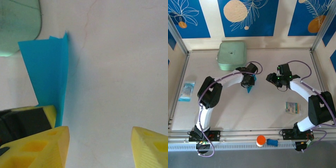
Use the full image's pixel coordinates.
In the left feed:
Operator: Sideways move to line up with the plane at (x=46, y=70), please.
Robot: 8.9 cm left.
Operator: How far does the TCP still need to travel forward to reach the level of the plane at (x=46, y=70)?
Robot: 14.6 cm.
